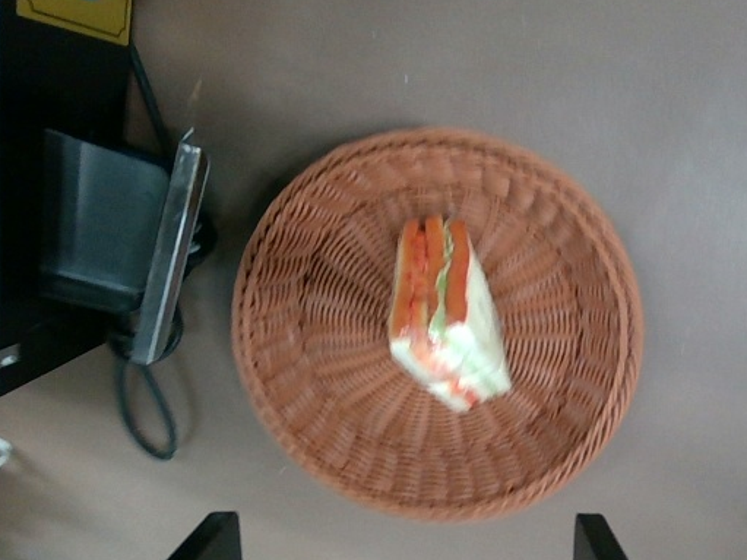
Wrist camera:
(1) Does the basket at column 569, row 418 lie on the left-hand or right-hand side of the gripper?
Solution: Looks like right.
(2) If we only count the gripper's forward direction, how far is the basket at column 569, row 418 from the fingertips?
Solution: 27cm.
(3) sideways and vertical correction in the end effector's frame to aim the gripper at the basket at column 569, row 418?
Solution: The gripper should go 10cm to the right and 5cm down.
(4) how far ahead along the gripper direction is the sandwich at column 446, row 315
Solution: 17cm more.
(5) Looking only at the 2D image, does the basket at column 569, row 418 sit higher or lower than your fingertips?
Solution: In the 2D image, the basket at column 569, row 418 appears higher than the fingertips.
